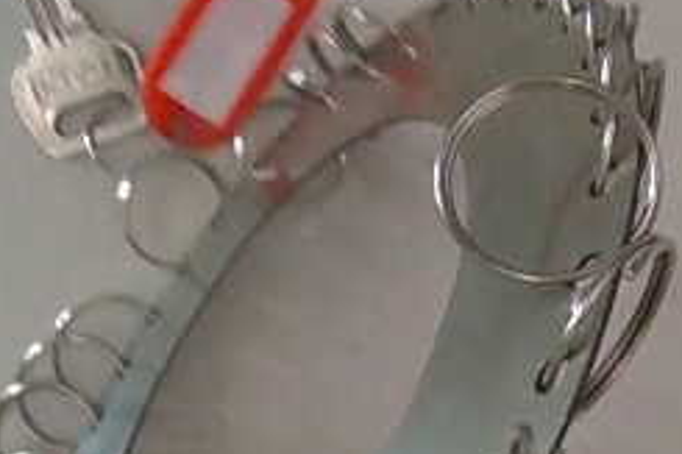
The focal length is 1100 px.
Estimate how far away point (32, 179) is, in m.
0.213
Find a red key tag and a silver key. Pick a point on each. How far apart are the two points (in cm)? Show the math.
Red key tag: at (221, 54), depth: about 21.0 cm
Silver key: at (73, 90), depth: about 21.5 cm
Offset across the image: about 3.1 cm
Depth offset = 21.5 - 21.0 = 0.5 cm
Straight-line distance = sqrt(offset across the image^2 + depth offset^2) = sqrt(3.1^2 + 0.5^2) = 3.1 cm
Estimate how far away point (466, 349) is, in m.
0.106
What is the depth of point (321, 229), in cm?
22.5
